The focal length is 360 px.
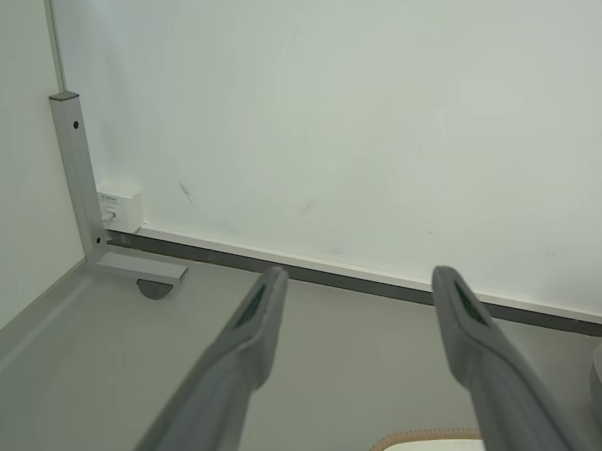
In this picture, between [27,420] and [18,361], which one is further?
[18,361]

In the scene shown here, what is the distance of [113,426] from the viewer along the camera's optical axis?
0.546m

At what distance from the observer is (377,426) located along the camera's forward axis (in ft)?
1.873

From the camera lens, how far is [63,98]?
1.982ft

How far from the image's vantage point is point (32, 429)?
0.534 m

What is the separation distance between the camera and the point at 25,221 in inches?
23.27

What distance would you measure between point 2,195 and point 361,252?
62.4cm

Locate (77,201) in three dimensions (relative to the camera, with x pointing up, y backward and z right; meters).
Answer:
(0.040, -0.684, -0.388)

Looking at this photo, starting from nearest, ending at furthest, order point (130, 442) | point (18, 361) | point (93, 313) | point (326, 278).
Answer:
point (130, 442) < point (18, 361) < point (93, 313) < point (326, 278)

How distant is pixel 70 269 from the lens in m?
0.706

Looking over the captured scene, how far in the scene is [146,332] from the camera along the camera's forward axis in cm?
70.6

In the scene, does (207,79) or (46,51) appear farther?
(207,79)

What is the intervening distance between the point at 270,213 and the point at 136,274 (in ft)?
0.948

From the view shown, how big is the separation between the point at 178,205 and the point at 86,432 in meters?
0.464

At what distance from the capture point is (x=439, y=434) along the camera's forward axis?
0.427 metres

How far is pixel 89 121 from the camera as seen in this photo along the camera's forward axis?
0.784 m

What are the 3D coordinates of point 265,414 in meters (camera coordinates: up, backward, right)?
(-0.309, -0.580, -0.058)

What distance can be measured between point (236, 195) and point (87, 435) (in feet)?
1.600

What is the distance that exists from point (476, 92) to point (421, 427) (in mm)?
598

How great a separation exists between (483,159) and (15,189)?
772 millimetres

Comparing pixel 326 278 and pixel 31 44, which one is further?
pixel 326 278

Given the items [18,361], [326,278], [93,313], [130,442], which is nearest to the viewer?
[130,442]

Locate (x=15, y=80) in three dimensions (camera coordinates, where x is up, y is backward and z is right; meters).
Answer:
(0.195, -0.534, -0.383)
